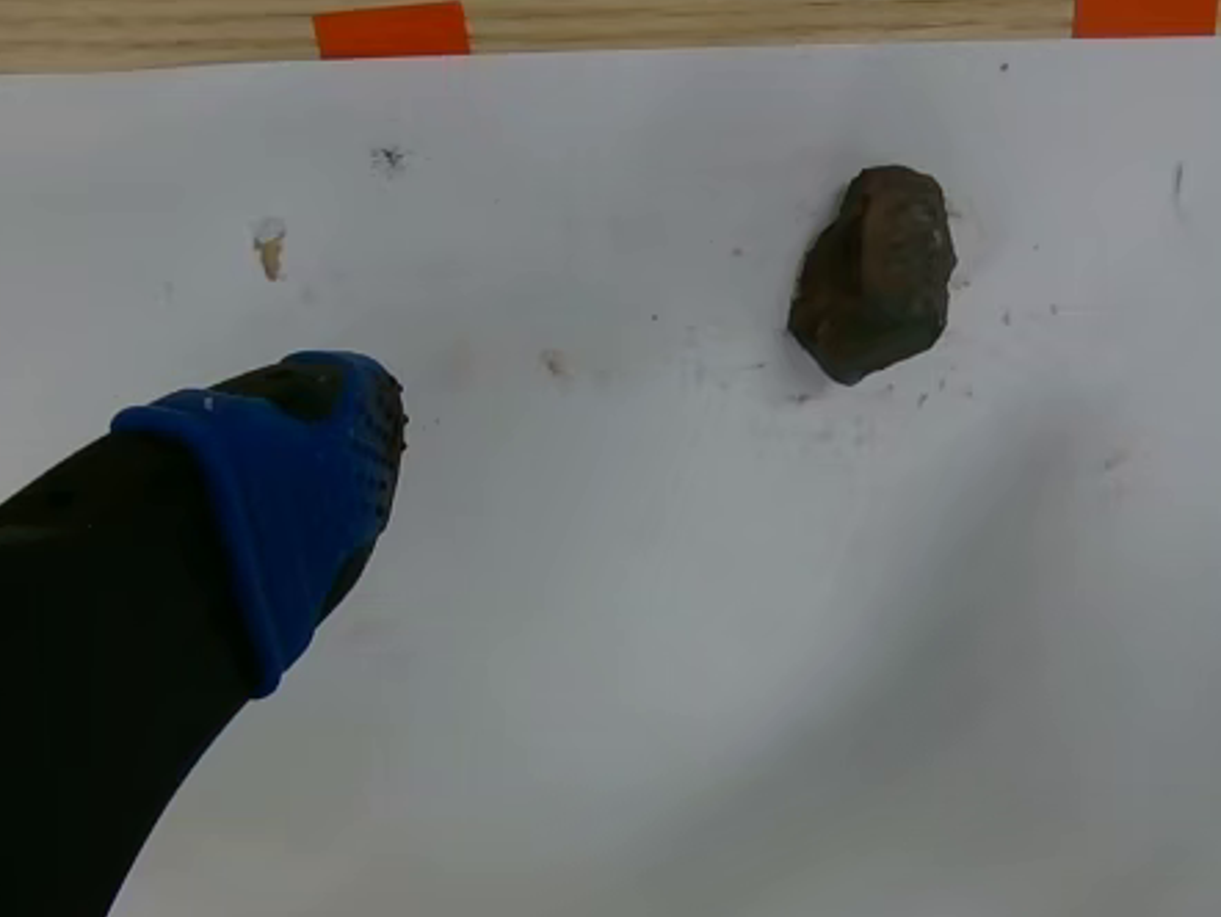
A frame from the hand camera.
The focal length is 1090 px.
the dark brown mineral at pixel 874,274_width (centimeters): 2.1
depth reading for the white paper sheet at pixel 736,758 (centimeters): 18.5
the dark brown mineral at pixel 874,274 distance from viewpoint (centimeters): 13.7
